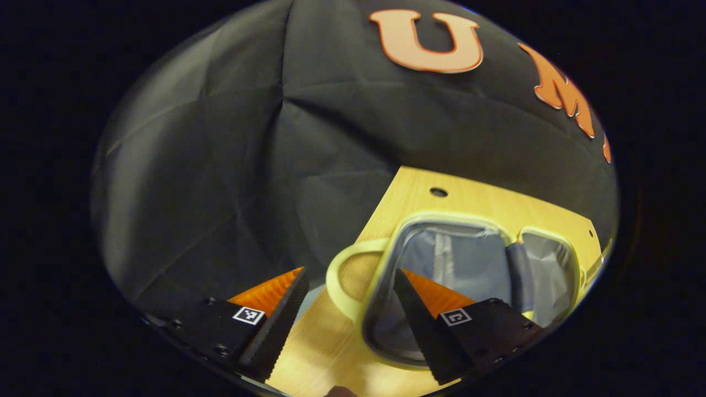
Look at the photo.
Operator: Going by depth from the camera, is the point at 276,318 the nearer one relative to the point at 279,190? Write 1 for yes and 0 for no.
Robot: 1
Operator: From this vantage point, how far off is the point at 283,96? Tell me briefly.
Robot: Maybe 19.5 inches.
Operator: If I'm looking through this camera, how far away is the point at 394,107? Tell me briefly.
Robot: Approximately 16.8 inches.
